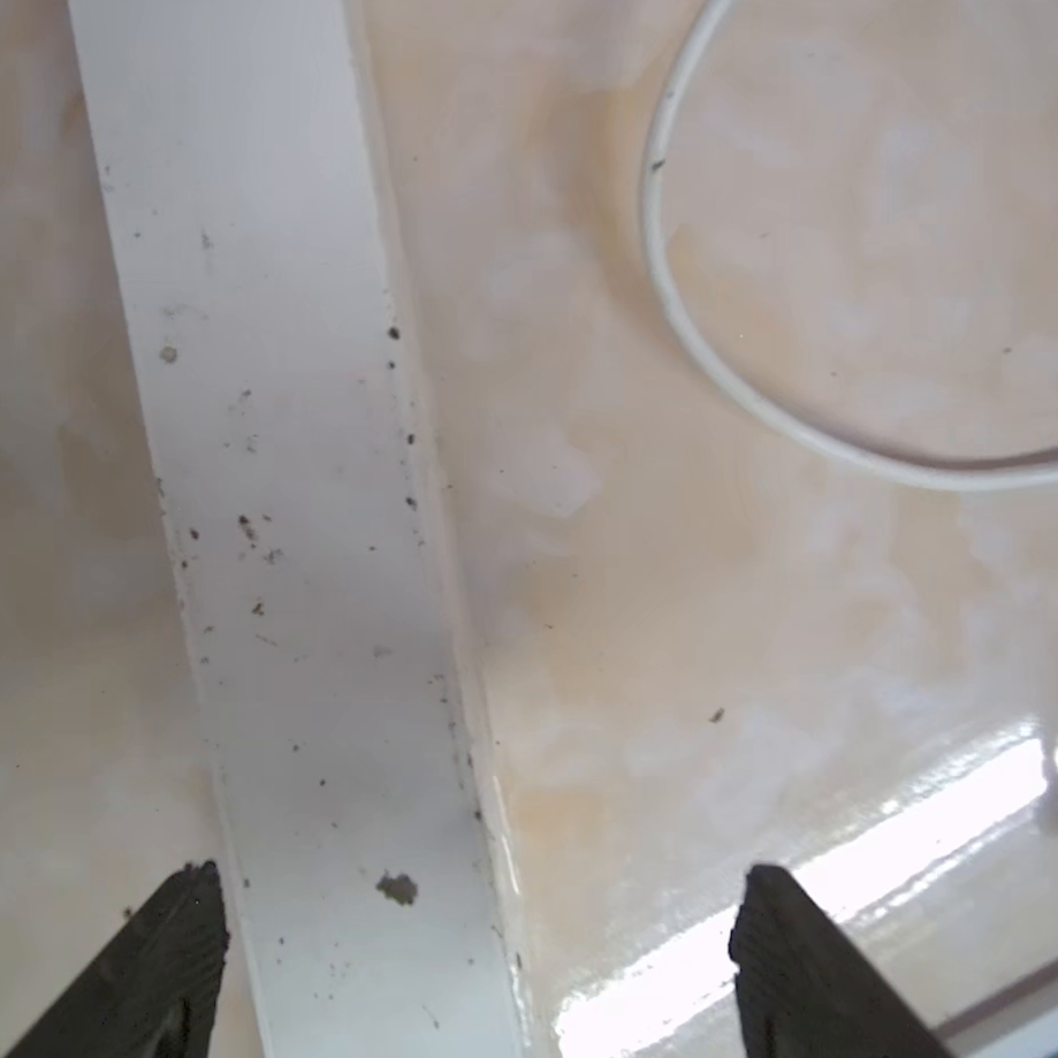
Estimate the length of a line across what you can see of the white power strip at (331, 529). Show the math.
Real size ≈ 4.4 cm
Opposite edges: (170, 558), (443, 510)
Size in pixels = √((443 − 170)² + (558 − 510)²) = 277 px
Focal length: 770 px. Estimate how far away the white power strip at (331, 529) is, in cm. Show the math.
Distance = focal length × real size ÷ size in pixels = 770 × 4.4 ÷ 277 = 12.2 cm
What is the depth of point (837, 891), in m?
0.145
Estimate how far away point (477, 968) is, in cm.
12.5
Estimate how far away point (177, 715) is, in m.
0.143
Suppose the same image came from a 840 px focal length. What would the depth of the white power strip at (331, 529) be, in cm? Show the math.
Distance = focal length × real size ÷ size in pixels = 840 × 4.4 ÷ 277 = 13.3 cm
